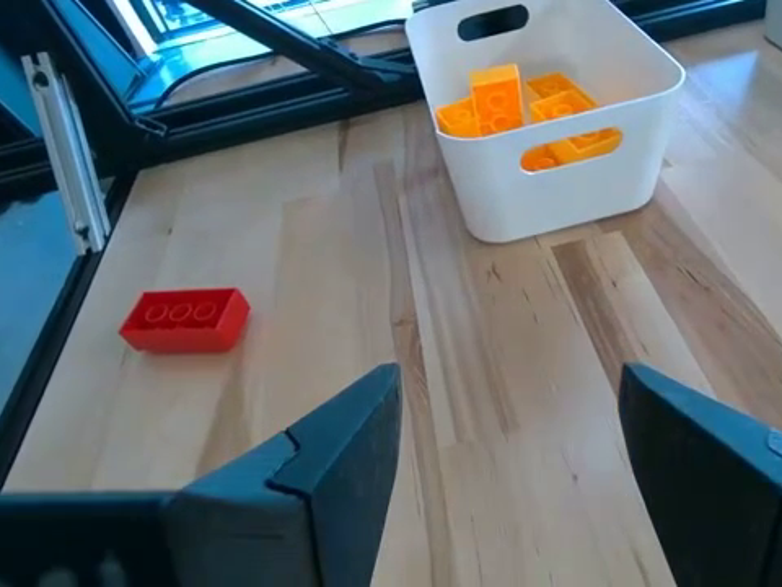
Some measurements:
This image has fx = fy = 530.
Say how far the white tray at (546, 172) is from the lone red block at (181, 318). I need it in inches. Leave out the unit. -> 8.8
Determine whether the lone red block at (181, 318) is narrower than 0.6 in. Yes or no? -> No
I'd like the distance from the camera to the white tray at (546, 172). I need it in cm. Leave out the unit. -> 29.2
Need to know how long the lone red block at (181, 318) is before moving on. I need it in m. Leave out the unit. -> 0.071
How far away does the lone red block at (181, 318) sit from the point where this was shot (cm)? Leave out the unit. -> 30.1
